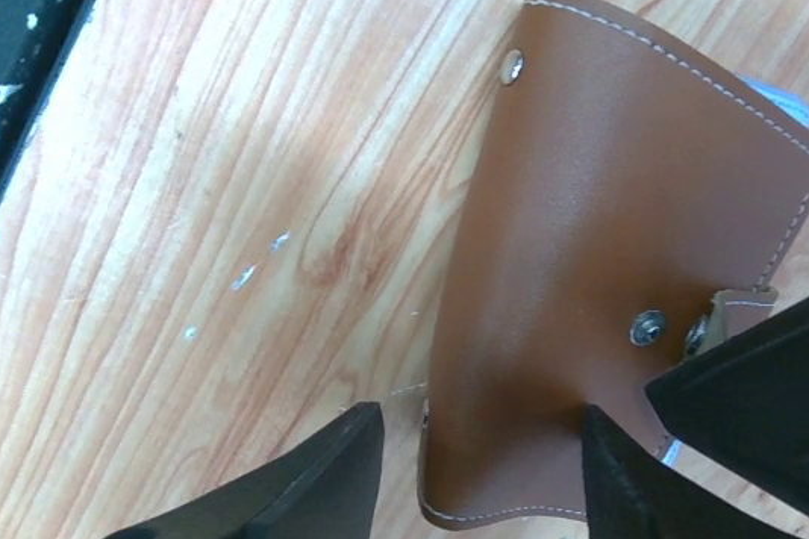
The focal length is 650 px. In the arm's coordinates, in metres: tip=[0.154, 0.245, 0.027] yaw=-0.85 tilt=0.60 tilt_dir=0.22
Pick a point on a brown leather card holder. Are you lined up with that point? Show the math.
Brown leather card holder: at (647, 180)
Spot straight below the gripper: (476, 417)
Error right in the image ≈ 0.035 m
Error up in the image ≈ 0.053 m
Image right, in the arm's axes = (cos(yaw), sin(yaw)) = (cos(-0.85), sin(-0.85)) = (0.660, -0.751)
Image up, in the arm's axes = (-sin(yaw), cos(yaw)) = (0.751, 0.660)
Move = error right · image right + error up · image up = 0.035 · (0.660, -0.751) + 0.053 · (0.751, 0.660) = (0.063, 0.009) m
Target = tip + move = (0.154, 0.245) + (0.063, 0.009) = (0.217, 0.254) m
Length of the move = √(0.063² + 0.009²) = 0.064 m
Lined up (within 0.02 m)? 0.064 ≥ 0.02, so no
